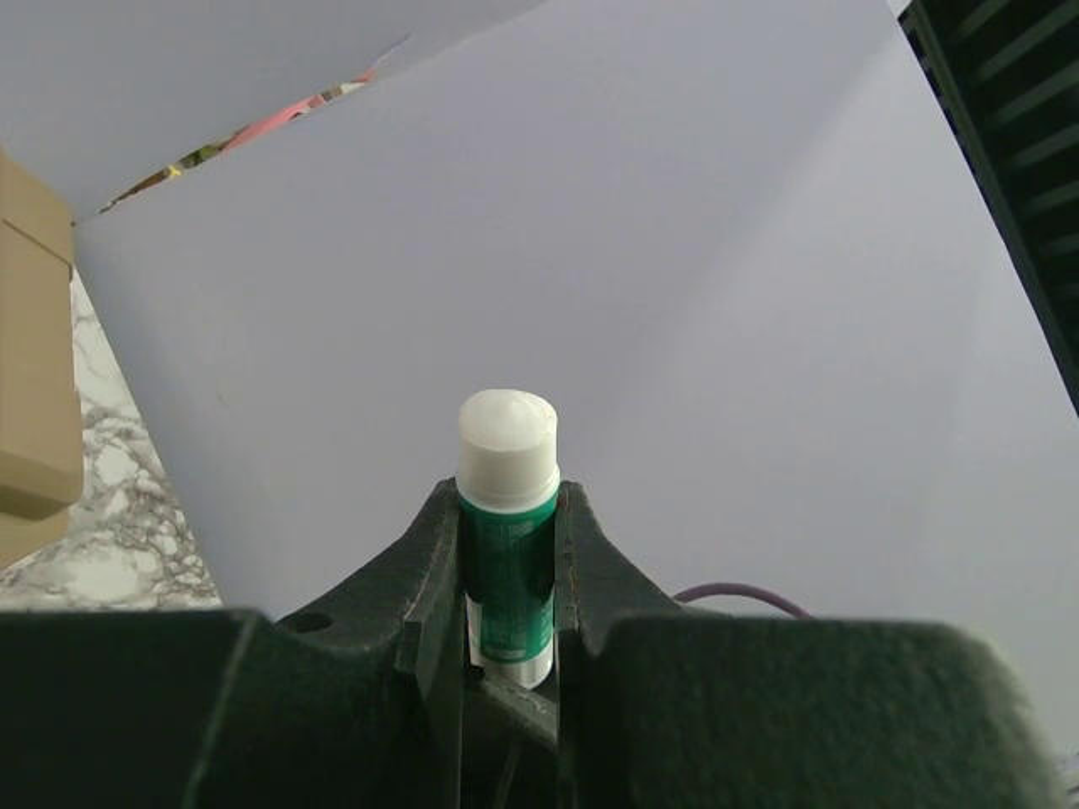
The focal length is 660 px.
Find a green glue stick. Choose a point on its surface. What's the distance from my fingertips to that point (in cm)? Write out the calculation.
Where the fingertips would meet: at (515, 496), depth ≈ 14.9 cm
Green glue stick: at (508, 472), depth ≈ 11.6 cm
Forward = object depth - fingertip depth = 11.6 - 14.9 = -3.3 cm
Right of the fingertips ≈ 0.0 cm
Down from the fingertips ≈ -0.8 cm
Total distance = √(forward² + right² + down²) = √((-3.3)² + 0.0² + (-0.8)²) = 3.4 cm
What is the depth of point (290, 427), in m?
0.767
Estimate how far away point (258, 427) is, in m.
0.769
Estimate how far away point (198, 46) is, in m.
0.603
